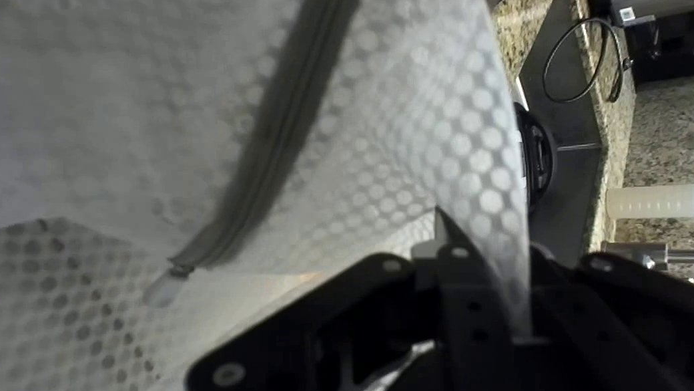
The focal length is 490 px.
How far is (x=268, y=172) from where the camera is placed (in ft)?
0.516

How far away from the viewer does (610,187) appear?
983mm

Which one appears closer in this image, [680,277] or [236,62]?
[236,62]

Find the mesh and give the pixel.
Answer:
(482,166)

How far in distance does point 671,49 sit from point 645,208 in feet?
1.891

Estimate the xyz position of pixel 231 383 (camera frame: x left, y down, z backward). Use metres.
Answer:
(0.020, 0.032, -0.086)

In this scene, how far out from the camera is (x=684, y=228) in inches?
36.25

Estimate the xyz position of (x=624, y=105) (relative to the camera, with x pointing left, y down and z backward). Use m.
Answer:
(-0.675, -0.217, -1.145)

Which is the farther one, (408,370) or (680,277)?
(680,277)

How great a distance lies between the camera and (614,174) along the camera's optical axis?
3.346ft

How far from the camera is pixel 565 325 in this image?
0.297 feet

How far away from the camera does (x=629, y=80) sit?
4.068ft

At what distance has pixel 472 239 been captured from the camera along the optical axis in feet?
0.413

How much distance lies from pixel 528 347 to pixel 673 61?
1.468 m

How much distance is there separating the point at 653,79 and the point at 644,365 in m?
1.483

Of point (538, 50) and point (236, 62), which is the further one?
point (538, 50)

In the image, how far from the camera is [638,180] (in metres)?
1.066

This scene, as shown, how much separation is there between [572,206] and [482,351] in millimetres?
924
